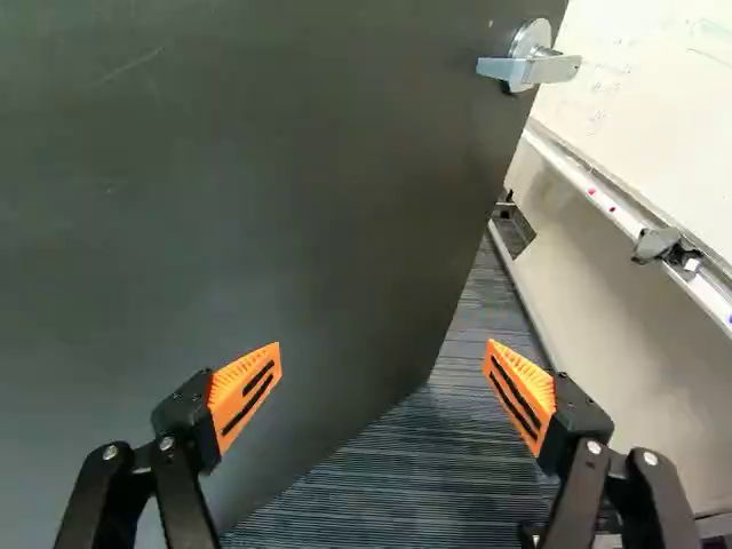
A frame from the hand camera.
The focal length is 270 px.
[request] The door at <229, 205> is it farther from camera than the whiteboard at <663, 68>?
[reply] No.
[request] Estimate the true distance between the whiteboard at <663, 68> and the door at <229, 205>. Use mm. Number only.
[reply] 1103
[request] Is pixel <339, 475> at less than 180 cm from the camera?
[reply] Yes.
